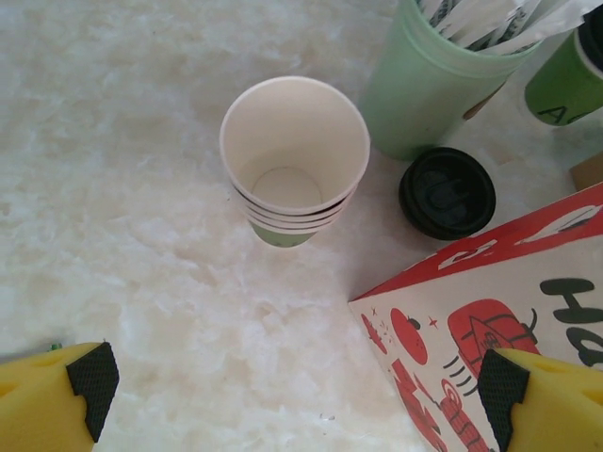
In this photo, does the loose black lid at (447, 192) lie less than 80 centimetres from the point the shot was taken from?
Yes

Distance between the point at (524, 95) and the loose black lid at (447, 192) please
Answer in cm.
16.4 centimetres

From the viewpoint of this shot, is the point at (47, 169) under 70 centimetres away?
Yes

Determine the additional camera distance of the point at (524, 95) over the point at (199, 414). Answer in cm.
9.9 centimetres

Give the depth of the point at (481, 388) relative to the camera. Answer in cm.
9.5 centimetres

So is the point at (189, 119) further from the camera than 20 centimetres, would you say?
Yes

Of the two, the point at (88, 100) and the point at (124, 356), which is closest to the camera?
The point at (124, 356)

